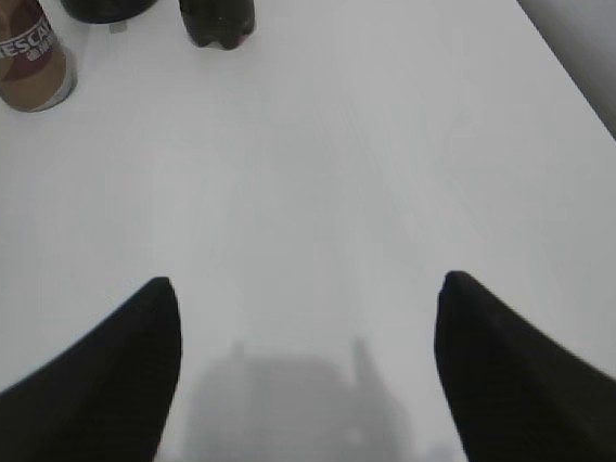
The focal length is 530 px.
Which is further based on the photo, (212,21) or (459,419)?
(212,21)

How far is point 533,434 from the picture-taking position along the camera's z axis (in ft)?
0.252

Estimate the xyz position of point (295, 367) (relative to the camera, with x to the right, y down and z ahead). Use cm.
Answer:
(-0.6, 7.1, 28.4)

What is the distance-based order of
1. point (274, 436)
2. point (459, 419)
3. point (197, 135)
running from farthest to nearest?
point (197, 135), point (274, 436), point (459, 419)

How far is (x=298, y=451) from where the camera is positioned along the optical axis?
10.29 inches

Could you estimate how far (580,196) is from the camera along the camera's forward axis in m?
0.335

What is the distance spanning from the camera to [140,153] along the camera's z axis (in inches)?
14.71

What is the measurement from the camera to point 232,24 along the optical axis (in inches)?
16.45

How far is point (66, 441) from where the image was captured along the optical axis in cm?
7.0

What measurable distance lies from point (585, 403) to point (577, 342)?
0.240m

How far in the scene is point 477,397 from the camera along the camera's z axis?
3.90 inches

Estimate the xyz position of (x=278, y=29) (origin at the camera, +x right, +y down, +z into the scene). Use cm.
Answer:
(-2.5, -17.1, 44.7)

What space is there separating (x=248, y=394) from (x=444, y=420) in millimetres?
98

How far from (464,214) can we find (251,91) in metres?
0.186

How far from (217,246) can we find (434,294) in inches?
5.20

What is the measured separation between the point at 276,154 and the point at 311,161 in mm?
26

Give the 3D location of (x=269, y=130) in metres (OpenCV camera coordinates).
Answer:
(-0.028, -0.072, 0.381)

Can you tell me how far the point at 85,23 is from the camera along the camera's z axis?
18.25 inches

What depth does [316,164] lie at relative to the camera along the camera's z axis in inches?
14.20

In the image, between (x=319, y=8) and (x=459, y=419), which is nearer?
(x=459, y=419)

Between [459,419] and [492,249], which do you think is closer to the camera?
[459,419]

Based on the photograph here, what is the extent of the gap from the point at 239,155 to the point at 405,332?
0.166 meters

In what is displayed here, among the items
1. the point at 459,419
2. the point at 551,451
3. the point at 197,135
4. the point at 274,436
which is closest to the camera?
the point at 551,451
